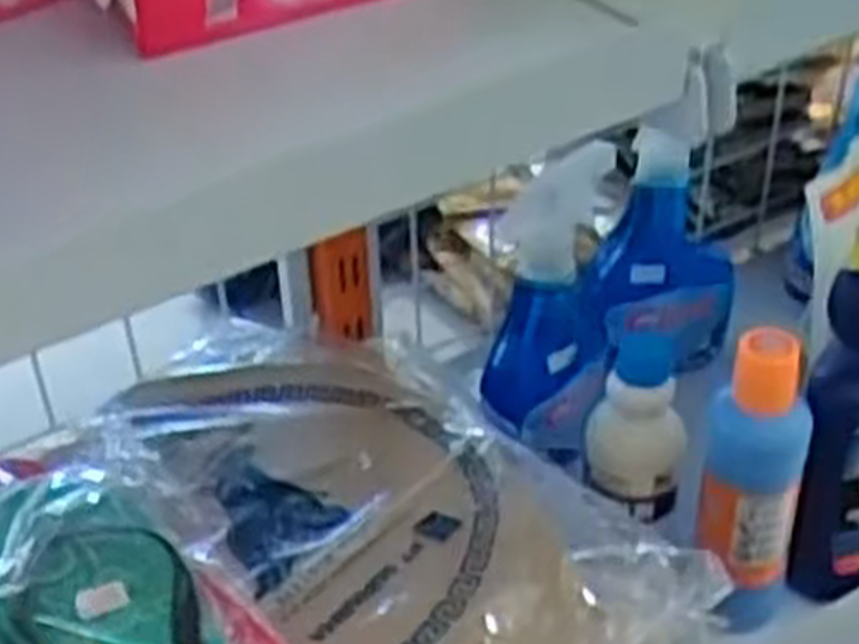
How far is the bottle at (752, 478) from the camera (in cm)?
69.6
